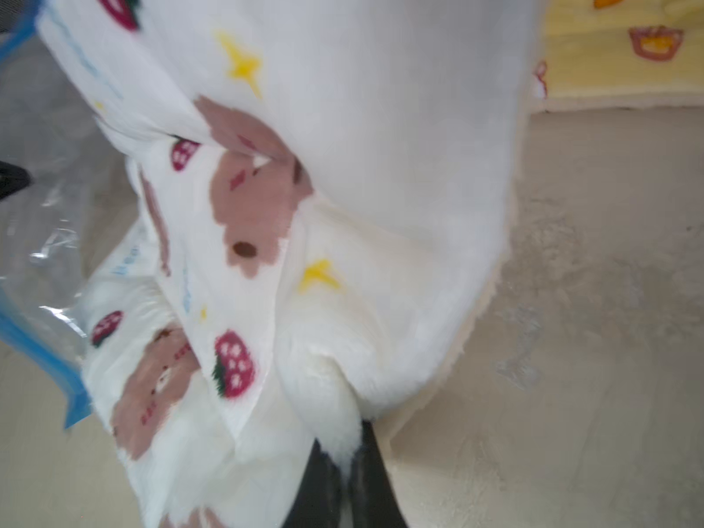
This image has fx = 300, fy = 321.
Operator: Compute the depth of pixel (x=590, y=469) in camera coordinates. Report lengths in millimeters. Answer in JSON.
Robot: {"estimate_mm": 201}
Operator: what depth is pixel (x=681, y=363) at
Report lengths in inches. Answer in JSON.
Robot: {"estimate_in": 8.2}
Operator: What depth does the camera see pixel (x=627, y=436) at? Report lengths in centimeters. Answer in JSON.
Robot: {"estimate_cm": 20.2}
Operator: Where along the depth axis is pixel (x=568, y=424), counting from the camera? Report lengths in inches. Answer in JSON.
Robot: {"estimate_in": 8.3}
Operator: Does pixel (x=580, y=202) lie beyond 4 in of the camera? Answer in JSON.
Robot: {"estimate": true}
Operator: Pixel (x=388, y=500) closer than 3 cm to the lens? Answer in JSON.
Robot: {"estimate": false}
